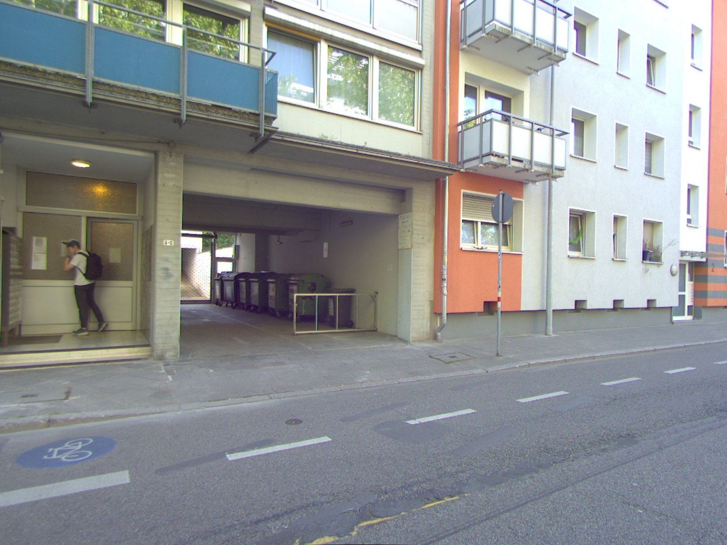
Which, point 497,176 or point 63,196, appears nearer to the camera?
point 63,196

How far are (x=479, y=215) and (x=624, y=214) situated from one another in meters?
6.02

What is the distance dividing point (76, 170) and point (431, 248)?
24.9ft

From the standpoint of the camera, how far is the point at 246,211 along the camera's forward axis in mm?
13377

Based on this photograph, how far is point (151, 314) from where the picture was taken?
7.38m

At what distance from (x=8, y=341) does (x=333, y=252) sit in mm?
8214

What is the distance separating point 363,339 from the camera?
971 cm

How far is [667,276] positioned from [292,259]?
13204 mm

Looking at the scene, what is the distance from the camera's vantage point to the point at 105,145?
727 centimetres

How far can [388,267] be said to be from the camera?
437 inches

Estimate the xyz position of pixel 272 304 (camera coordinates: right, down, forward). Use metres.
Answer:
(-2.95, 0.98, 14.48)

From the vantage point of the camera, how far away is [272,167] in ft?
28.5

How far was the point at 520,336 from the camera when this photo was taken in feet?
35.8

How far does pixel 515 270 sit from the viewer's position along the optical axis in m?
11.6

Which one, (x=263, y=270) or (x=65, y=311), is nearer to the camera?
(x=65, y=311)

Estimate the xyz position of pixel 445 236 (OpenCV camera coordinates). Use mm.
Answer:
(1908, -808, 10380)

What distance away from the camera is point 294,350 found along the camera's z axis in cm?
840

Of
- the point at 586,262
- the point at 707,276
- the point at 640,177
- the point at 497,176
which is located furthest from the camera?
the point at 707,276

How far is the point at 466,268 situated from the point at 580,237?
5020mm

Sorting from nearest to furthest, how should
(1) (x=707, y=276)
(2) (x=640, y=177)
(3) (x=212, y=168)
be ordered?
(3) (x=212, y=168), (2) (x=640, y=177), (1) (x=707, y=276)

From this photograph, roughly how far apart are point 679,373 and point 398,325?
5327 millimetres

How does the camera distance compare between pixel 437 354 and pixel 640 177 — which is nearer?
pixel 437 354

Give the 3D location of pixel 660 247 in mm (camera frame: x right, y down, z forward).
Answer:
(10084, -823, 15219)
